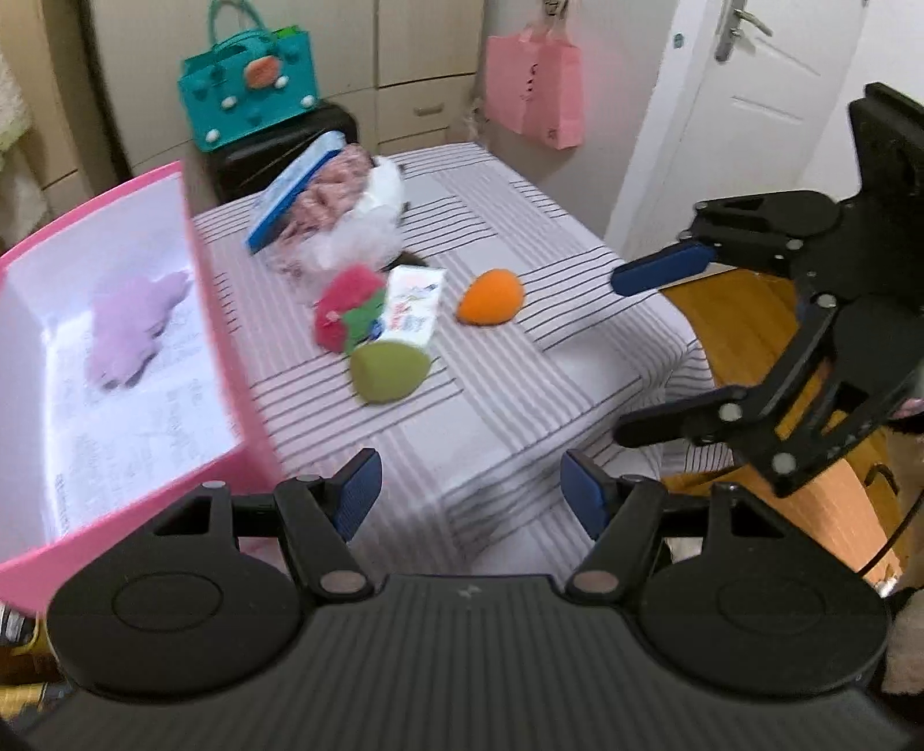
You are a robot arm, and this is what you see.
What's the distance from my viewpoint to the green sponge @ x=386, y=371? (in mm)
Its depth is about 265 mm.
Estimate the orange sponge @ x=492, y=301's real width, not how big it looks in the image. (in mm)
47 mm wide.
What depth does the camera see the teal bag at? (in mm)
687 mm.
